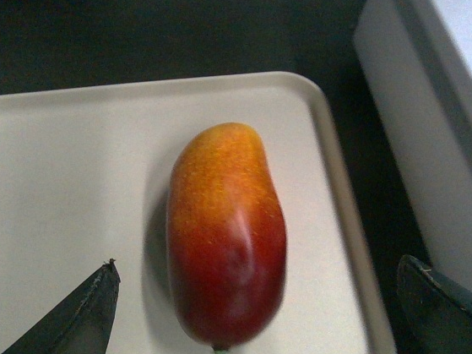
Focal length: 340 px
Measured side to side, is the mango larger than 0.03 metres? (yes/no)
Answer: Yes.
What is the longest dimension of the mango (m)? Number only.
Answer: 0.113
